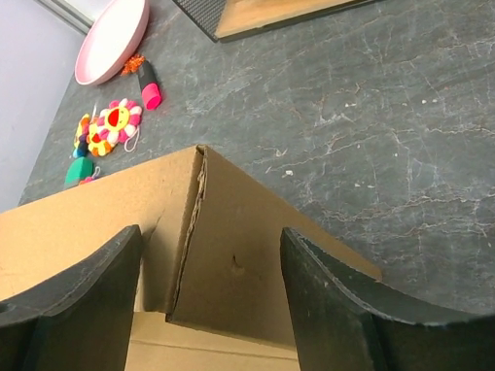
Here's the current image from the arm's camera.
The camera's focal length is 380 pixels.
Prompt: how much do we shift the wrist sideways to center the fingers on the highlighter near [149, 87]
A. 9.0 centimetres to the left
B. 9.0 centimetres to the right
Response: A

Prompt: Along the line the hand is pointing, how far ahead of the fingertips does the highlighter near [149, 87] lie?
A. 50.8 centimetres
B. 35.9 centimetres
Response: B

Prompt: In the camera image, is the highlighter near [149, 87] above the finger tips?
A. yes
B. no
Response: A

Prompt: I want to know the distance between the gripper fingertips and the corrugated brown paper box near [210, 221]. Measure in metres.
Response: 0.013 metres

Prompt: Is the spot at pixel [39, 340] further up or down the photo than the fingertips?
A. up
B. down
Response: B

